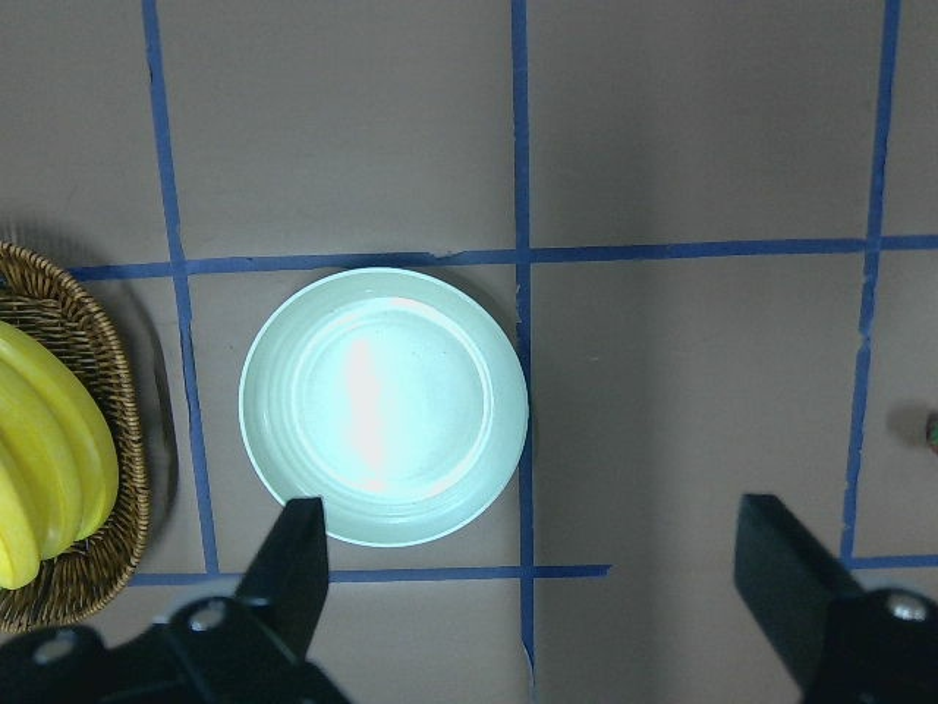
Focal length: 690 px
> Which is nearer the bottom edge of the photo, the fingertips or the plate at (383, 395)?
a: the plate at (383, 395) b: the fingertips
b
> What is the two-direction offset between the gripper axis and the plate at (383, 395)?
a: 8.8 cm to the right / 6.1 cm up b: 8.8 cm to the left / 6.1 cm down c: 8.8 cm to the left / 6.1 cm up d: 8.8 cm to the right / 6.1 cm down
b
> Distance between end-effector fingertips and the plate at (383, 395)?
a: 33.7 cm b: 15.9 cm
a
